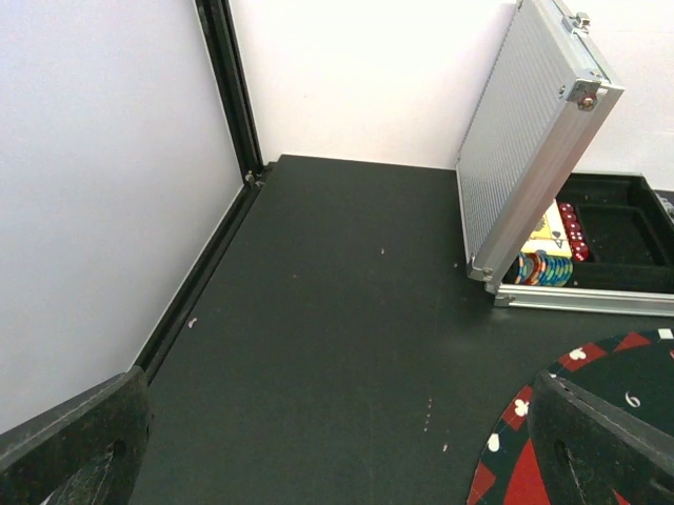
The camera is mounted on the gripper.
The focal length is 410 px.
> how far away is the silver case at (548, 158) from the camera in this shot
(in inches) Number only.
11.7
> which is deeper the surface at (546, 63) or the surface at (500, 387)
surface at (500, 387)
> Guess how far the surface at (146, 291) is from the lens. (in inches) Number only.
18.4
> I need to know: is the surface at (124, 349) nearer the camera than the surface at (571, 200) is? (yes/no)
Yes
> Straight-line distance, the surface at (146, 291) to the silver case at (548, 158) (inches)? Number only.
16.6
> Camera-to-surface at (254, 230) range (inches)? Number only.
20.9
> distance from camera to the surface at (33, 156) (inches)? Number only.
12.4
